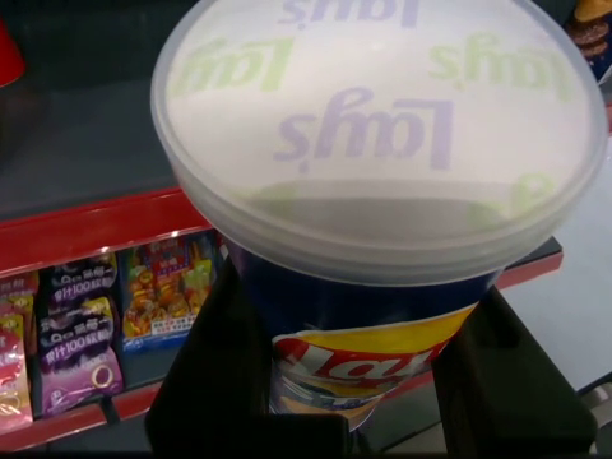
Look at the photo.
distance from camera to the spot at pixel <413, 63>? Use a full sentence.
Measured from the camera, the spot at pixel <413, 63> is 64 millimetres away.
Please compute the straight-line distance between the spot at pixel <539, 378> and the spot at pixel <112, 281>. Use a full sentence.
The spot at pixel <539, 378> and the spot at pixel <112, 281> sit about 723 millimetres from each other.
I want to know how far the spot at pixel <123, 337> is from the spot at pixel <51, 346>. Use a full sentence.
The distance of the spot at pixel <123, 337> from the spot at pixel <51, 346> is about 107 millimetres.
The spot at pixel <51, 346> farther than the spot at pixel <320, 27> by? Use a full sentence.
The spot at pixel <51, 346> is more remote from the camera than the spot at pixel <320, 27> by 570 millimetres.
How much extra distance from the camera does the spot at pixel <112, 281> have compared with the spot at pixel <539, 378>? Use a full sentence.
With the spot at pixel <539, 378> set to zero depth, the spot at pixel <112, 281> sits at 624 millimetres.
